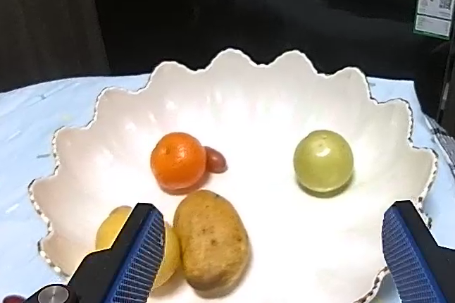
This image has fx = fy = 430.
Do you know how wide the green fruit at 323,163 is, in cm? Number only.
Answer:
4.6
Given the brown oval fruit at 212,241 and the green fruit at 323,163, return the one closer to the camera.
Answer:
brown oval fruit
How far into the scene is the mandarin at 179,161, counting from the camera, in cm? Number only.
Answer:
33.2
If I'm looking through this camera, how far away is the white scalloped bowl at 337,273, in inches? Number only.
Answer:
10.5
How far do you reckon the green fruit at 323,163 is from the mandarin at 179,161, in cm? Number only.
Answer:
11.2
